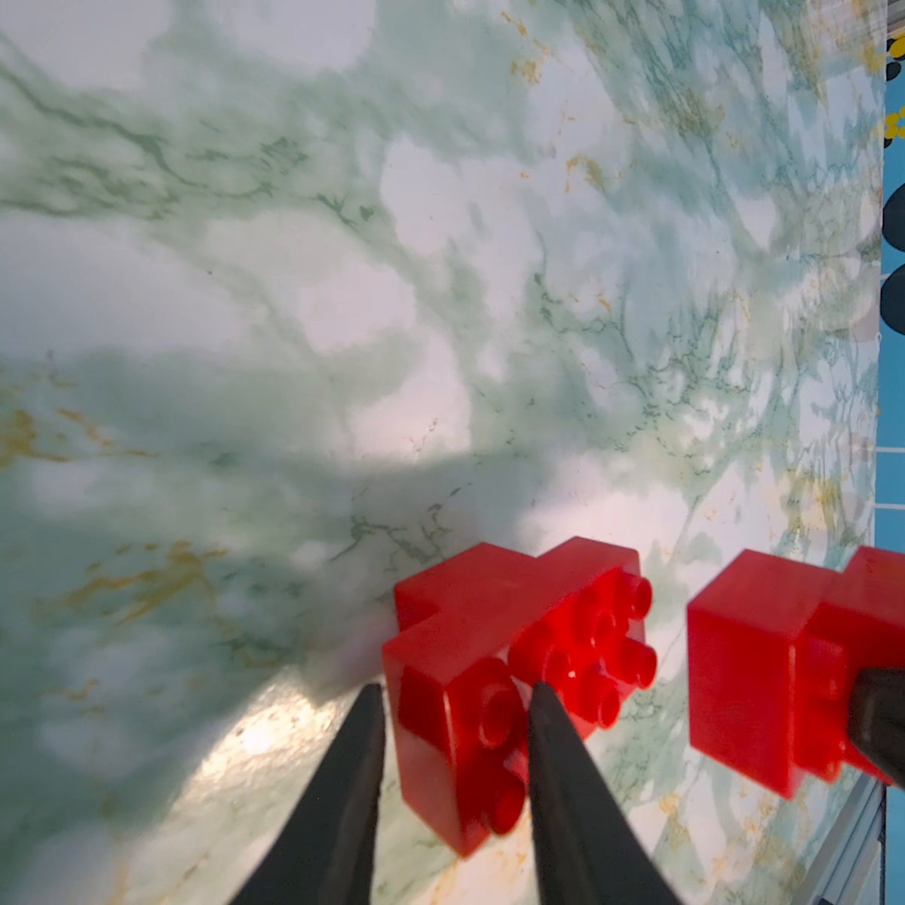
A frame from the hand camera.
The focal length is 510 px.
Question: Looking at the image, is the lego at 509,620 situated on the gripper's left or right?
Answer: right

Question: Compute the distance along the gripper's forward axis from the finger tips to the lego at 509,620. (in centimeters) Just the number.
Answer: 1.2

